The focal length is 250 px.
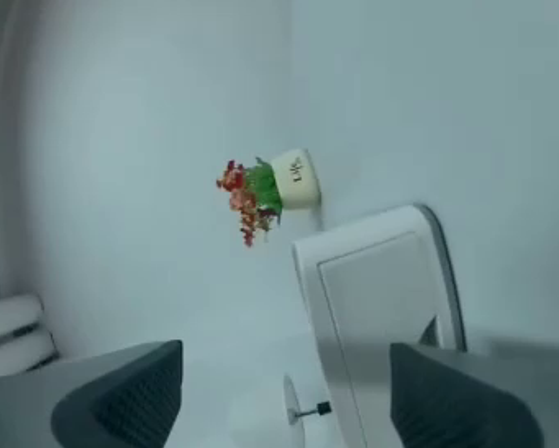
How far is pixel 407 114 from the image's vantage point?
132 millimetres

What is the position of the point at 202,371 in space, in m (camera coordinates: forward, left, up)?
(0.845, 0.299, -0.569)

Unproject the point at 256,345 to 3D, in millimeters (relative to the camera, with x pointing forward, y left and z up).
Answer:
(835, 84, -440)

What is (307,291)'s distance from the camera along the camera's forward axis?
12.9 cm

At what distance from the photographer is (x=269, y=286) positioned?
41.40 inches

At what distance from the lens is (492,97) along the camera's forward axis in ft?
0.232

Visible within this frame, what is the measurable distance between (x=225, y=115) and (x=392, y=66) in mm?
1055

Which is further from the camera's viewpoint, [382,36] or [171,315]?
[171,315]

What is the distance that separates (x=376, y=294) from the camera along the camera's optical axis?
0.413 ft

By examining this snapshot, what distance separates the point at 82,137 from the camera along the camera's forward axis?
1.066 meters

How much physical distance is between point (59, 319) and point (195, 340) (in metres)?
0.874

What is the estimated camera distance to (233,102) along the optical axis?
3.456 feet

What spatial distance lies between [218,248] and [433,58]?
103.9 centimetres

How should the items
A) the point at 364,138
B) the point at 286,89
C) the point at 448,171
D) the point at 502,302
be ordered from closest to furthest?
the point at 502,302
the point at 448,171
the point at 364,138
the point at 286,89

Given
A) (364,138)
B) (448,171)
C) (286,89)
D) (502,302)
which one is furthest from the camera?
(286,89)

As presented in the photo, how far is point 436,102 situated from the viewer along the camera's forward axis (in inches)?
4.12

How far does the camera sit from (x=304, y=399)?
0.822m

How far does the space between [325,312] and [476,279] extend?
0.271 feet

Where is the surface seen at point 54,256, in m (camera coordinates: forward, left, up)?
(1.077, 1.236, -0.176)

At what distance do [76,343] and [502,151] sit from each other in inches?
68.75

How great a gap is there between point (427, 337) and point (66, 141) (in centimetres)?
165.0

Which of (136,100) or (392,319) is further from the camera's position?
(136,100)

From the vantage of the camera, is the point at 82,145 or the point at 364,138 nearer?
the point at 364,138
